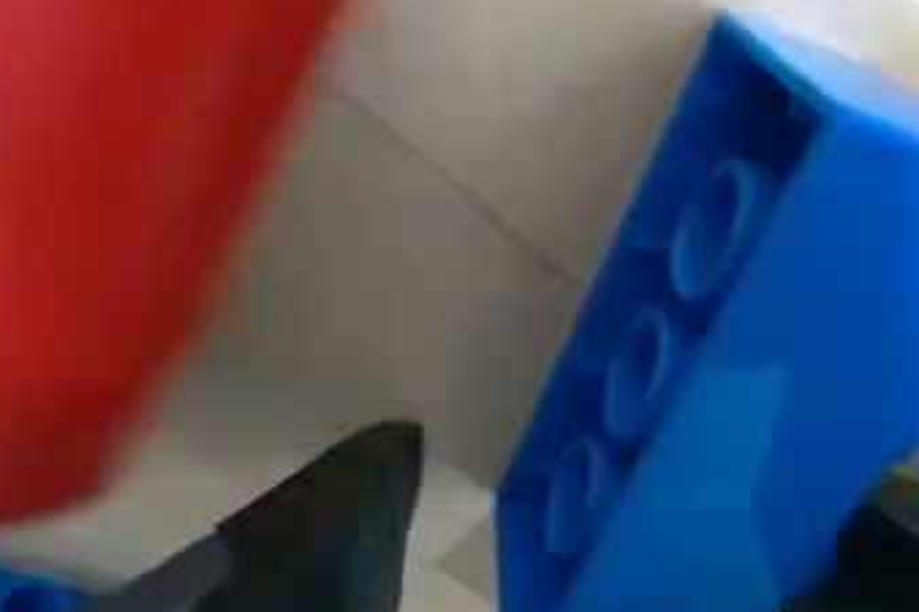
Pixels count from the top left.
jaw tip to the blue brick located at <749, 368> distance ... 1.7 inches.
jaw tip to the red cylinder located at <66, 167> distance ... 2.7 inches.
